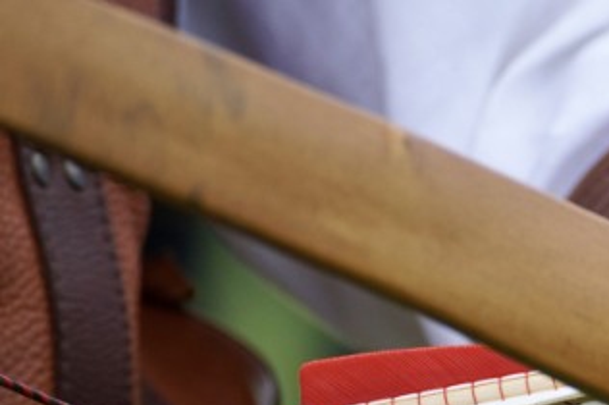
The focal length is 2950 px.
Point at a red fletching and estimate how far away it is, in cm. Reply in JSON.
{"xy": [396, 375], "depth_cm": 75.5}
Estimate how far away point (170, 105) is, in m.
0.66
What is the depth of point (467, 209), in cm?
68.6
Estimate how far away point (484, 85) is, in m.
1.09
